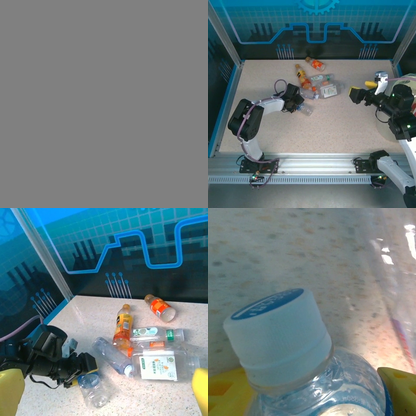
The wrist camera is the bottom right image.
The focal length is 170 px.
| Euclidean distance the white cap @ (278, 333) to point (323, 241) | 62 millimeters |
| farther from camera (point (323, 241) vs the white cap @ (278, 333)) | point (323, 241) |
| point (363, 262) → point (356, 349) length | 61 millimeters |
| point (293, 314) camera range | 62 millimeters |
| depth of point (288, 312) | 61 millimeters |
| point (271, 307) depth (from camera) | 61 millimeters |
| point (333, 327) camera distance | 109 millimeters |
